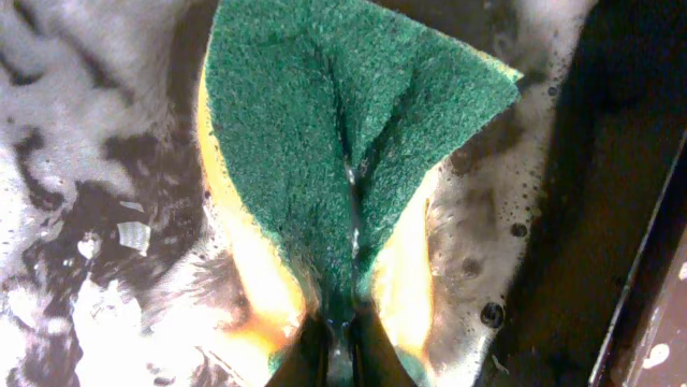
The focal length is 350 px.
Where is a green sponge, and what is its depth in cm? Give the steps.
Location: (345, 87)
Edges: (211, 38), (413, 192)
Size in the image = sqrt((413 - 211)^2 + (192 - 38)^2) = 254 px
True size: about 6.6 cm
Distance from the camera = focal length * true size / size in the image = 350 * 6.6 / 254 = 9.1 cm
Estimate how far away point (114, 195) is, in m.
0.095
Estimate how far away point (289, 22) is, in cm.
8.6
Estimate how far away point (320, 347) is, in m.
0.067
